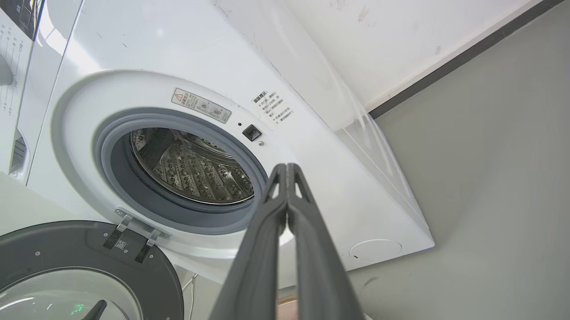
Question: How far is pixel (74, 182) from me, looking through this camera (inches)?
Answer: 17.4 in

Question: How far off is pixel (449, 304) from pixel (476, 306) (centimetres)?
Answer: 4.4 cm

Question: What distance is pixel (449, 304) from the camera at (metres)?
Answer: 0.408 m

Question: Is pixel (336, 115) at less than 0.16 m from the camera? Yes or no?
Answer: No

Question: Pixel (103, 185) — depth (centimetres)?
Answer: 45.6 cm

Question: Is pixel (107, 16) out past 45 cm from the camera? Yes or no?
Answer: No

